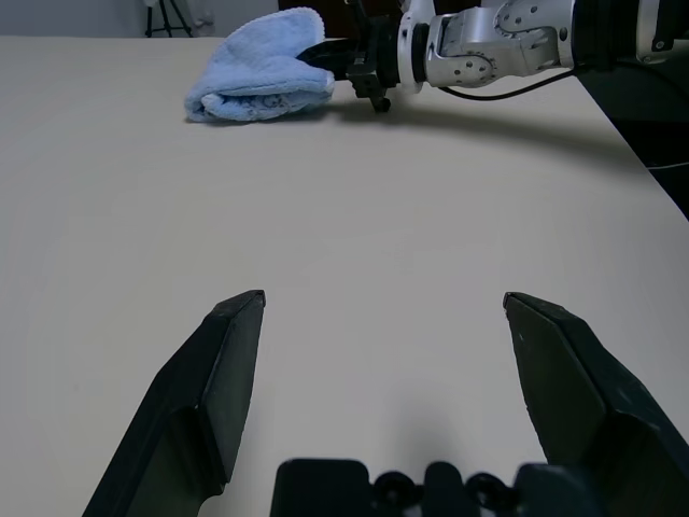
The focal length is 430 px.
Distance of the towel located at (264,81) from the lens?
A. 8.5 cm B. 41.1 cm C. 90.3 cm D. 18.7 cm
B.
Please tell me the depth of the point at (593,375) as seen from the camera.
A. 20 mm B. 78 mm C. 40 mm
B.
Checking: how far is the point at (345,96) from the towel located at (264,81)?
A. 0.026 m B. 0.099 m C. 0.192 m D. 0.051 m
B.
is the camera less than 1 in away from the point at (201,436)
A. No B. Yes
A.
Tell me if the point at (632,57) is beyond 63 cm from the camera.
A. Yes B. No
B.
